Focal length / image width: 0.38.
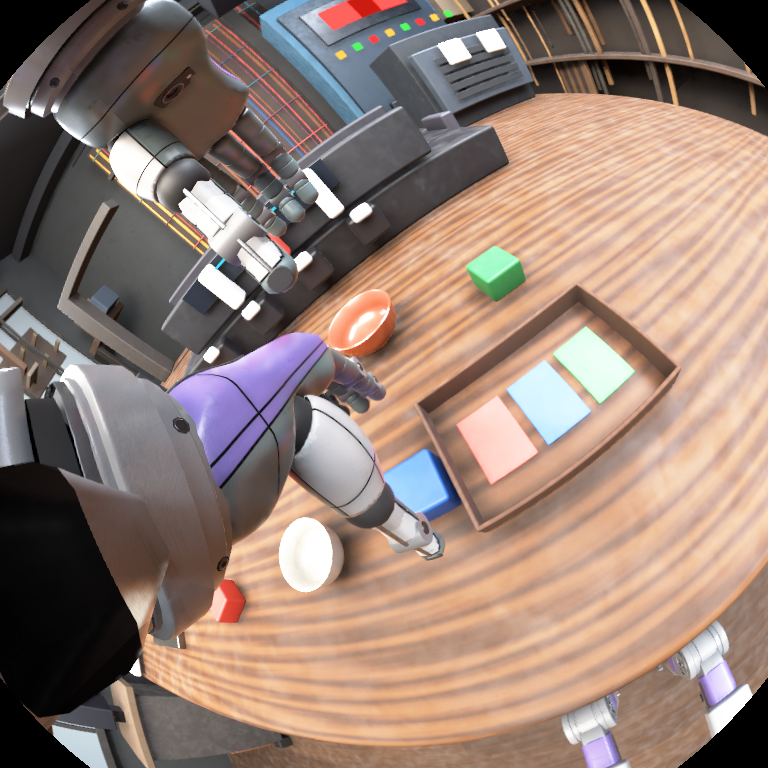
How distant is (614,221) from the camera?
0.256m

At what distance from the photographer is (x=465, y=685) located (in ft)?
0.437

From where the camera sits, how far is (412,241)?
48.7cm

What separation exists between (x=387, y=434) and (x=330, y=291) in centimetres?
36.9

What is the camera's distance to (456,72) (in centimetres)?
57.3

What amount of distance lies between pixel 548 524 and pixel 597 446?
0.069m

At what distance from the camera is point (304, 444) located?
8.5 centimetres

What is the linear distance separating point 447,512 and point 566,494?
0.100m

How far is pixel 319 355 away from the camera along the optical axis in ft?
0.392

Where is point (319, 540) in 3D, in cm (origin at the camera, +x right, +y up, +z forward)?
(-6.9, -16.6, 27.4)

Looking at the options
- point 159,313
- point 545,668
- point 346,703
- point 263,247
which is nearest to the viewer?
point 263,247

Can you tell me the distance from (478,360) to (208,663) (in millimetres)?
611

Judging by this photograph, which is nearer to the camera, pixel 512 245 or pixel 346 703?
pixel 346 703

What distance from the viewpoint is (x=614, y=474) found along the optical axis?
0.536ft

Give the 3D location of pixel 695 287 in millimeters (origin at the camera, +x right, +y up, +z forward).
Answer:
(321, 99, 163)

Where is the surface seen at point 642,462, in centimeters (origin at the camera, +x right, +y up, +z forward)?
(19.5, -5.9, 15.3)

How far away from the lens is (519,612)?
152mm

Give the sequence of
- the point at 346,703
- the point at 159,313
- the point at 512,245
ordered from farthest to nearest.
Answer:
the point at 159,313 > the point at 512,245 > the point at 346,703

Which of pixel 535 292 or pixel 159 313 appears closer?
pixel 535 292

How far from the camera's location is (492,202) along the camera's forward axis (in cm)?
41.8

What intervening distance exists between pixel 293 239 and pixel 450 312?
1.059 feet

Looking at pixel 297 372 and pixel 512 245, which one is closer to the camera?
pixel 297 372

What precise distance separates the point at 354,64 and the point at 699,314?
7.210ft
